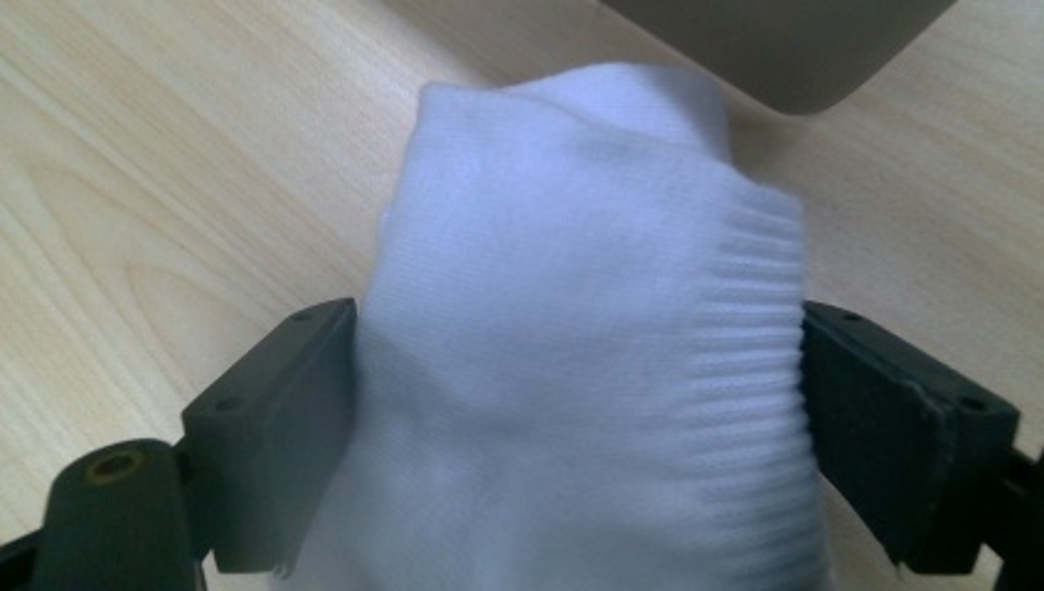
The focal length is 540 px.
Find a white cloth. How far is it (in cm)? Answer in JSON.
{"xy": [577, 459], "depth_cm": 7.4}
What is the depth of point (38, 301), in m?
0.127
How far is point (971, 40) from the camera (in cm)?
10.9
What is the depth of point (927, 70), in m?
0.109
